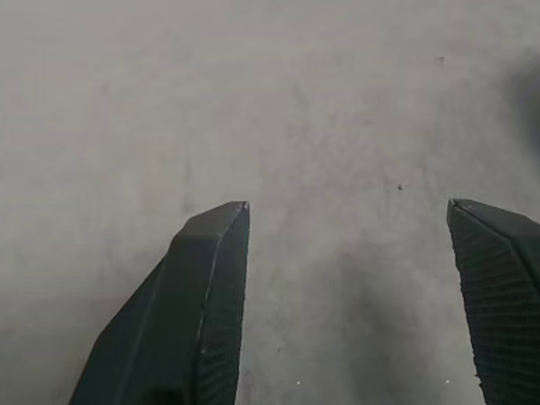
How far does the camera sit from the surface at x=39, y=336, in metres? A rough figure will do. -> It's roughly 0.09 metres from the lens.
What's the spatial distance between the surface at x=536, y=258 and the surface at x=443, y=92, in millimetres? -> My estimate is 89 millimetres.
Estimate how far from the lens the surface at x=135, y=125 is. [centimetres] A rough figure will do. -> 13 centimetres or so.
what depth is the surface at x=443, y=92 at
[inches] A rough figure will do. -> The depth is 6 inches.
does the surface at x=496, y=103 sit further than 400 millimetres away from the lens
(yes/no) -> No
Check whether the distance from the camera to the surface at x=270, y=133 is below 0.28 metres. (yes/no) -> Yes
